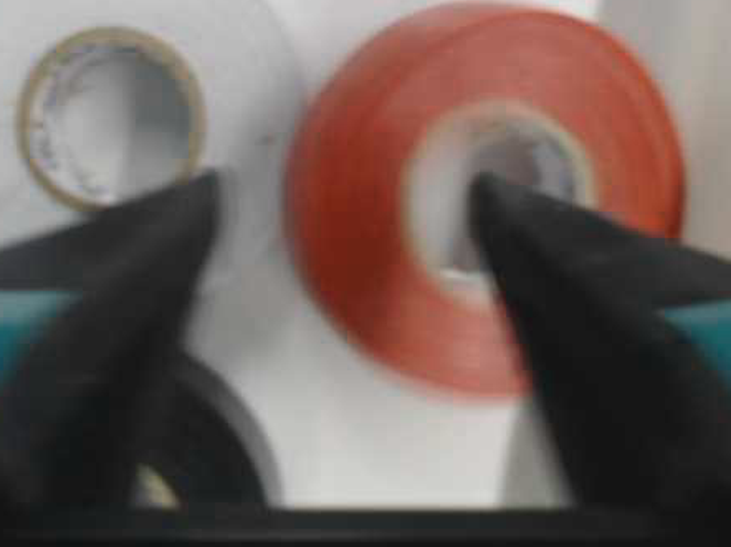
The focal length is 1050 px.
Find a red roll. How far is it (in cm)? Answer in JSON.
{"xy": [533, 93], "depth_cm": 18.4}
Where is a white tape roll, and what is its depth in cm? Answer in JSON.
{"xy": [113, 63], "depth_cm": 21.5}
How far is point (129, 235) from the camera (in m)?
0.125
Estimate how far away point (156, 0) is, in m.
0.200
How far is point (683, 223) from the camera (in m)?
0.201
